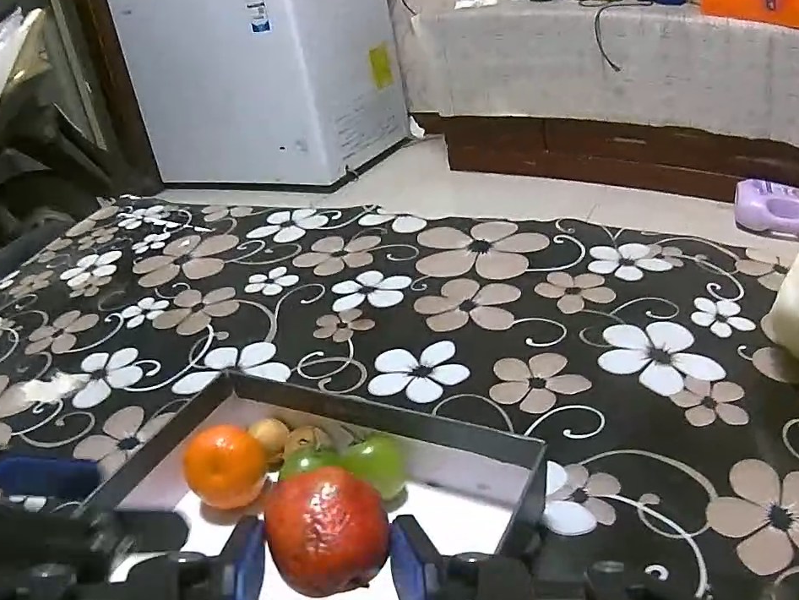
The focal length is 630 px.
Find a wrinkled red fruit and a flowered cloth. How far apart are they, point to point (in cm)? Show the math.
Wrinkled red fruit: pixel (327, 530), depth ≈ 13.6 cm
Flowered cloth: pixel (483, 297), depth ≈ 40.9 cm
Difference across the image ≈ 13.7 cm
Depth difference = 40.9 - 13.6 = 27.3 cm
Total distance = √(difference across the image² + depth difference²) = √(13.7² + 27.3²) = 30.5 cm
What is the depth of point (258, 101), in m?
1.817
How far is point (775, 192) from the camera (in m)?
1.203
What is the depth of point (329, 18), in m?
1.681
